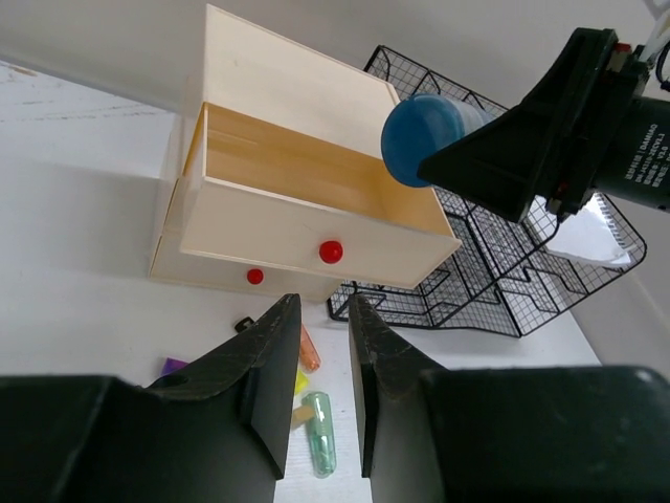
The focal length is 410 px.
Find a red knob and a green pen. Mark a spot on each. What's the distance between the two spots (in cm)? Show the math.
Red knob: pixel (331, 252), depth ≈ 32.4 cm
Green pen: pixel (319, 427), depth ≈ 43.8 cm
Difference across the image ≈ 18.7 cm
Depth difference = 43.8 − 32.4 = 11.4 cm
Distance = √(difference across the image² + depth difference²) = √(18.7² + 11.4²) = 21.9 cm
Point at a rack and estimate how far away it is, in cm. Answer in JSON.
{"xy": [506, 257], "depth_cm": 88.2}
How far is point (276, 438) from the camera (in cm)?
10.0
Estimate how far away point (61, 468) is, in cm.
3.0
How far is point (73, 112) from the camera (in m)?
0.549
